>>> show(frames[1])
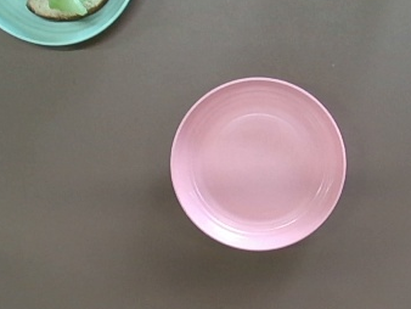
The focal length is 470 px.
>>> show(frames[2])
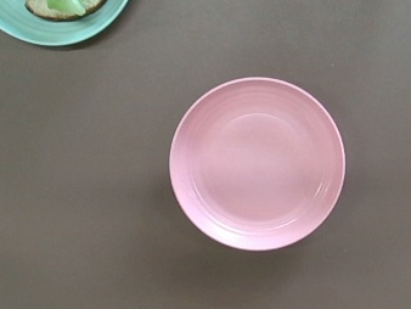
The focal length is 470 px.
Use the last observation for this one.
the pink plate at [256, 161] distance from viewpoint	21.8 inches
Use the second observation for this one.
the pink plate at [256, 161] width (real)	7.8 inches
